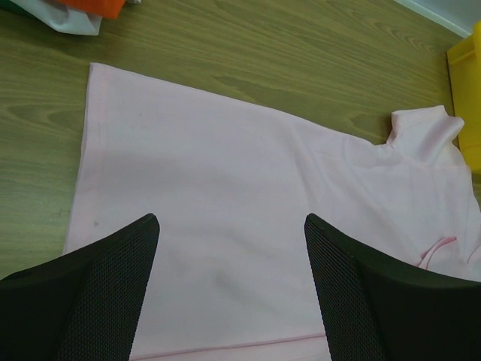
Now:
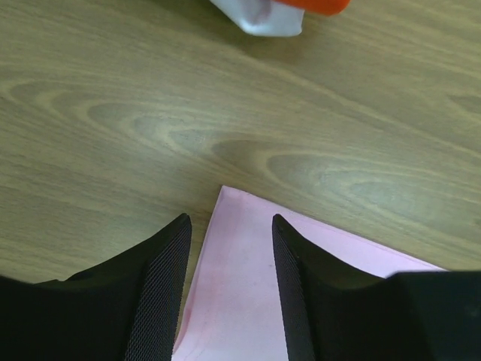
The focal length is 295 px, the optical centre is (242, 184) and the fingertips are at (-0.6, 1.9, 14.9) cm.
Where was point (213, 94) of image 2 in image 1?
[44, 80]
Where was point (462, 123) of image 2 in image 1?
[225, 91]
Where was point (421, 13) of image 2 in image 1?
[183, 32]
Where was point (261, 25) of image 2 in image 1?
[65, 25]
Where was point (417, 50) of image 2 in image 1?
[186, 51]
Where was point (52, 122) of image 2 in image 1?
out of view
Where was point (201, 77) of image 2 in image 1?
[32, 69]
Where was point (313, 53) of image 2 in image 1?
[116, 53]
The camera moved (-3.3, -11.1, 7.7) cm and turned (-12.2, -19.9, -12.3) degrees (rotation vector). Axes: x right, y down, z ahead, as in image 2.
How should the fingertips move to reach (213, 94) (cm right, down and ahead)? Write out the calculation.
In image 1: (44, 80)
Lens distortion: small
Without the rotation = (44, 80) rotated by (12.2, 19.9, 12.3) degrees = (186, -5)
Disparity in y = -5 - 94 = -99 px
Pixels from centre = -5 - 184 = -189 px
Depth = (focal length * move down - pixels from centre * move ahead) / disparity = (295 * (-11.1) - (-189) * 7.7) / (-99) = (-3274.5 - (-1455.3)) / (-99) = -1819.2 / (-99) = 18.4 cm
Right of the camera = (x - centre x) * depth / focal length = (213 - 242) * 18.4 / 295 = -1.8 cm
Down from the camera = (y - centre y) * depth / focal length = (94 - 184) * 18.4 / 295 = -5.6 cm
Offset = (right, down, depth) - fingertips = (-1.8, -5.6, 18.4) - (-0.6, 1.9, 14.9) = (-1.2, -7.5, 3.5) cm
Between the fingers? no
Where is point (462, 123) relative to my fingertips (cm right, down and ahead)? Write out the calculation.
In image 1: (225, 91)
Lens distortion: small
Without the rotation = (225, 91) rotated by (12.2, 19.9, 12.3) degrees = (365, 18)
Disparity in y = 18 - 123 = -105 px
Pixels from centre = 18 - 184 = -166 px
Depth = (focal length * move down - pixels from centre * move ahead) / disparity = (295 * (-11.1) - (-166) * 7.7) / (-105) = (-3274.5 - (-1278.2)) / (-105) = -1996.3 / (-105) = 19.0 cm
Right of the camera ~ 14.4 cm
Down from the camera ~ -3.9 cm
Offset = (right, down, depth) - fingertips = (14.4, -3.9, 19.0) - (-0.6, 1.9, 14.9) = (15.0, -5.8, 4.1) cm
Between the fingers? no
